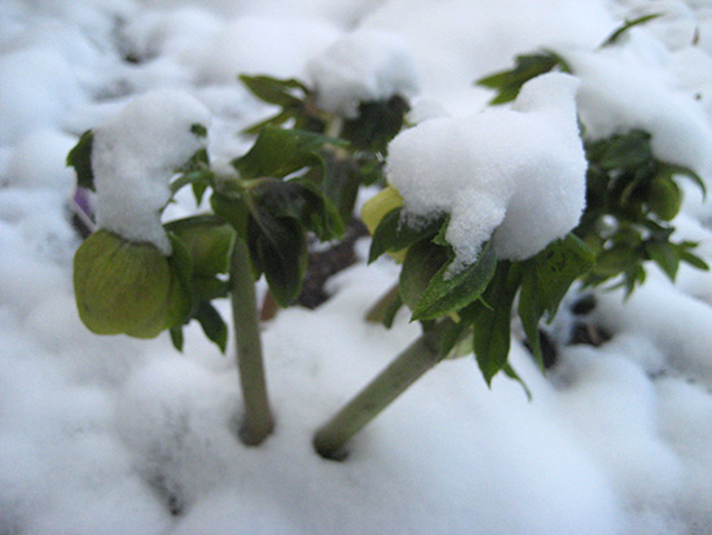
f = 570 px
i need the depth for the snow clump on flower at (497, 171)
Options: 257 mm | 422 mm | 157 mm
157 mm
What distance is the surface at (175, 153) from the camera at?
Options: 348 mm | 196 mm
196 mm
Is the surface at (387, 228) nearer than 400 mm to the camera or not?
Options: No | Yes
Yes
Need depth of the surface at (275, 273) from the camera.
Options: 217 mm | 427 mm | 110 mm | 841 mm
217 mm
